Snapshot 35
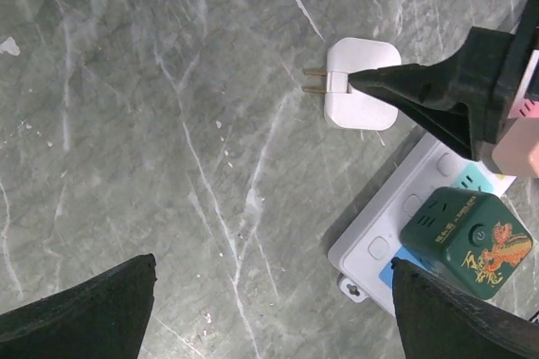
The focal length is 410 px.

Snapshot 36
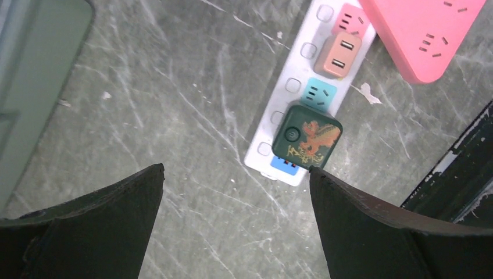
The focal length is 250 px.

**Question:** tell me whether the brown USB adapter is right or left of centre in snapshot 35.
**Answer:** right

